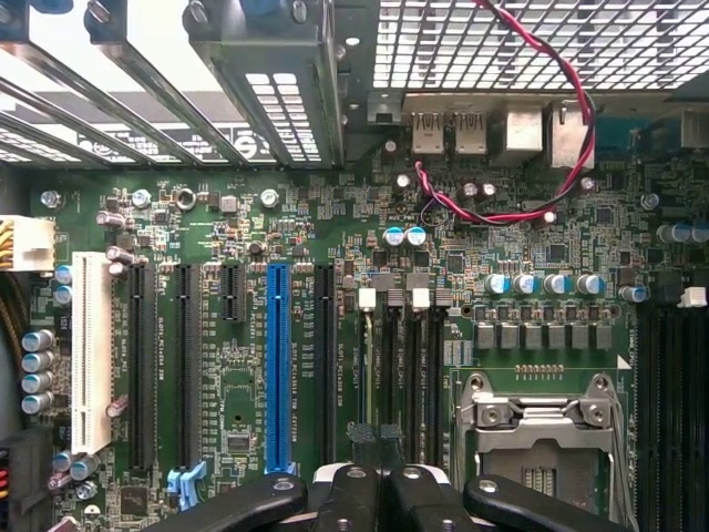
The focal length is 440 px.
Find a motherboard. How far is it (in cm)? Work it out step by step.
Position in the image: (264, 321)
Opposite edges: (56, 348), (637, 332)
Apparent span = √((637 − 56)² + (348 − 332)²) = 581 px
Actual span ≈ 26.8 cm
Depth = focal length × actual span ÷ apparent span = 440 × 26.8 ÷ 581 = 20.3 cm
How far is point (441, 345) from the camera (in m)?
0.20
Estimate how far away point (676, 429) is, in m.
0.19
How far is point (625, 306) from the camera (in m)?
0.20
